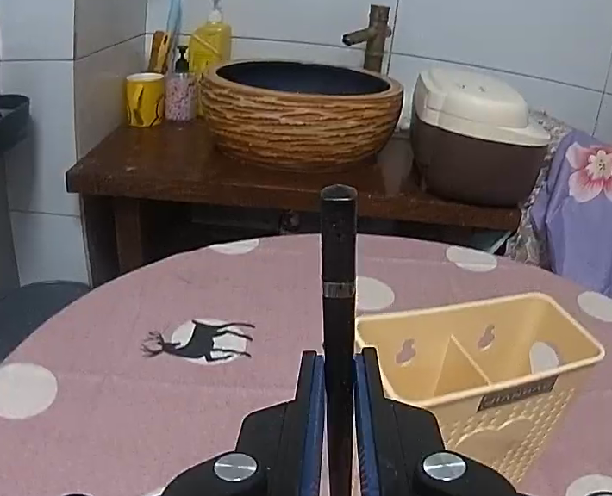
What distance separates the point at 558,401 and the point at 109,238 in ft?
3.110

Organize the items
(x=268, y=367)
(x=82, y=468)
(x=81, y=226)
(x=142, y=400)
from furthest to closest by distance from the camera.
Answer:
1. (x=81, y=226)
2. (x=268, y=367)
3. (x=142, y=400)
4. (x=82, y=468)

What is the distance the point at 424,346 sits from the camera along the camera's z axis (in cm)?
31.2

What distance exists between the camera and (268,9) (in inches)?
44.82

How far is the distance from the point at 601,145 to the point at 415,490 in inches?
38.84

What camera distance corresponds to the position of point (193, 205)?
1020 millimetres

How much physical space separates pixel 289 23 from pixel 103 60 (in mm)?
449

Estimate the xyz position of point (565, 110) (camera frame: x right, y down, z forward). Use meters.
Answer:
(0.678, -0.360, 1.239)

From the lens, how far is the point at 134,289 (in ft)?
1.832

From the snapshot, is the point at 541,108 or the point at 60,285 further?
the point at 541,108

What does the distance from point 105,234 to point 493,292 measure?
2.490ft

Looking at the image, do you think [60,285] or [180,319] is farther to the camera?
[60,285]

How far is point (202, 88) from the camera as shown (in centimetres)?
91.3

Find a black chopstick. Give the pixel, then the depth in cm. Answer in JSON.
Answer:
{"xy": [338, 271], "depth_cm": 10.3}

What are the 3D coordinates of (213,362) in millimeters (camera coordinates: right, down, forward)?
(-85, 104, 473)

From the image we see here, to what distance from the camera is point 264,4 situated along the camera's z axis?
3.715 feet

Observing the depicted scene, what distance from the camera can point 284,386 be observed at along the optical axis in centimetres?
45.3

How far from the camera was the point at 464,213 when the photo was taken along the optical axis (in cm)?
86.0
